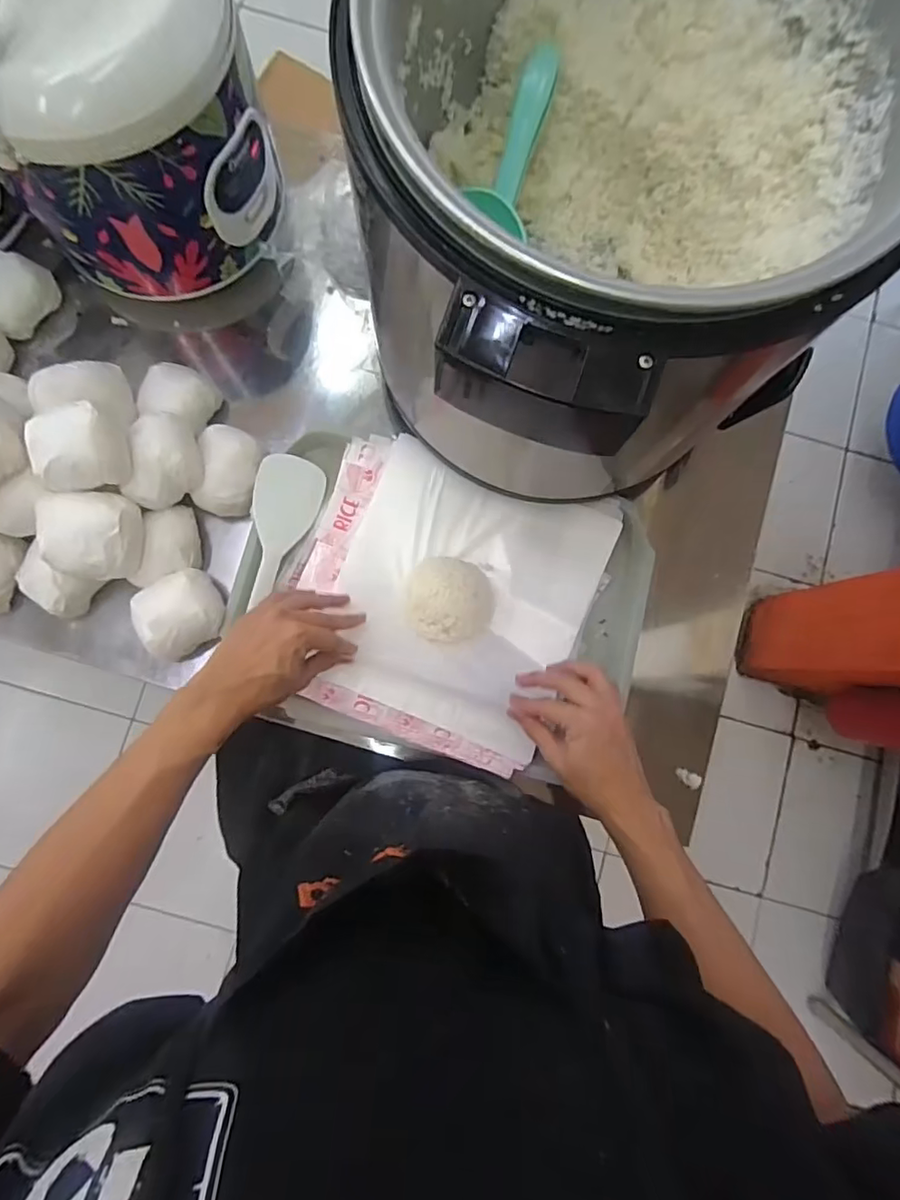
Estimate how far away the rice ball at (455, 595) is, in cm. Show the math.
Opposite edges: (405, 601), (494, 601)
Physical size ≈ 8.9 cm
Size in the image = 494 - 405 = 89 px
Focal length ≈ 560 px
Depth = focal length · physical size / size in the image = 560 · 8.9 / 89 = 56.0 cm
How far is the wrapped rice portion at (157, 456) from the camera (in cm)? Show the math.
Opposite edges: (161, 413), (161, 510)
Physical size ≈ 9.3 cm
Size in the image = 510 - 413 = 97 px
Depth = focal length · physical size / size in the image = 560 · 9.3 / 97 = 53.7 cm
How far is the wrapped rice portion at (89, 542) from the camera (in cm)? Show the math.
Opposite edges: (35, 537), (143, 537)
Physical size ≈ 10.0 cm
Size in the image = 143 - 35 = 108 px
Depth = focal length · physical size / size in the image = 560 · 10.0 / 108 = 51.9 cm
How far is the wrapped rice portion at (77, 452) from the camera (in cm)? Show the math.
Opposite edges: (25, 446), (129, 446)
Physical size ≈ 9.3 cm
Size in the image = 129 - 25 = 104 px
Depth = focal length · physical size / size in the image = 560 · 9.3 / 104 = 50.1 cm
